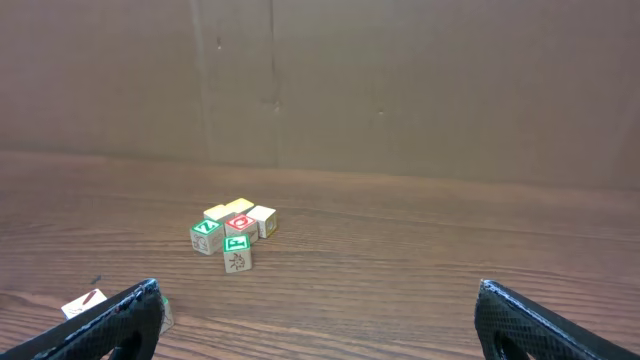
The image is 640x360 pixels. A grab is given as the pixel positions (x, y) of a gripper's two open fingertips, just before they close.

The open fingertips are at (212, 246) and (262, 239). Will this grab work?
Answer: No

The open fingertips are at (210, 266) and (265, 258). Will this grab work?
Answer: Yes

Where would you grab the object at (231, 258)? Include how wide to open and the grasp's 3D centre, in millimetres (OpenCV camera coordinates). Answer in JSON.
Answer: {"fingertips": [[216, 262], [259, 256]], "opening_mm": 51, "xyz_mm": [-94, 96, 388]}

